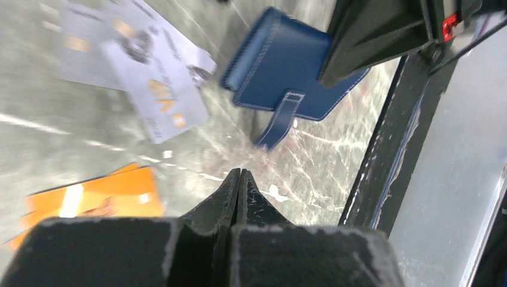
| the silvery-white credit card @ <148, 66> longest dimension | 8.8 centimetres |
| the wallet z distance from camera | 19.6 centimetres |
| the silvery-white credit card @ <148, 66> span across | 5.3 centimetres |
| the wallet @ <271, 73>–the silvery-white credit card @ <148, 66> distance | 10.0 centimetres |
